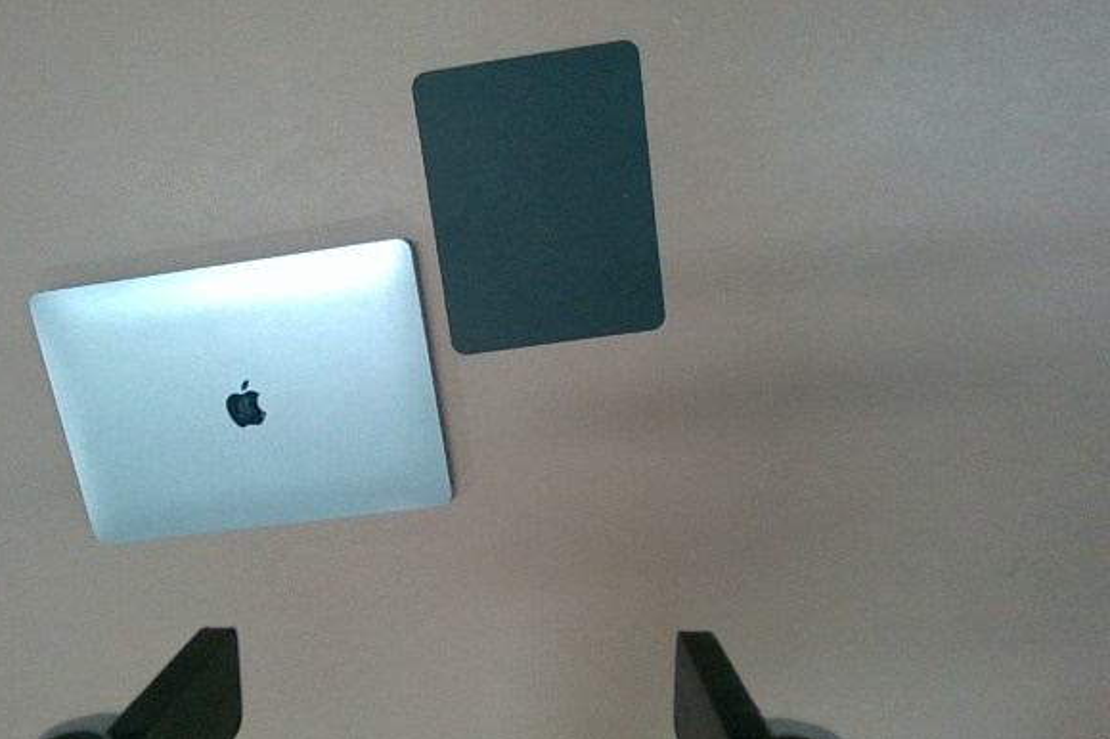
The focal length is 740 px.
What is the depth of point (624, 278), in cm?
56.1
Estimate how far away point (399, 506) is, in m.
0.602
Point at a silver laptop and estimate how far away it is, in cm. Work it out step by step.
Location: (240, 395)
Opposite edges: (64, 425), (431, 369)
Size in pixels = √((431 − 64)² + (425 − 369)²) = 371 px
True size ≈ 30.5 cm
Depth = focal length × true size ÷ size in pixels = 740 × 30.5 ÷ 371 = 60.8 cm
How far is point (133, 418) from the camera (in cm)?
59.4
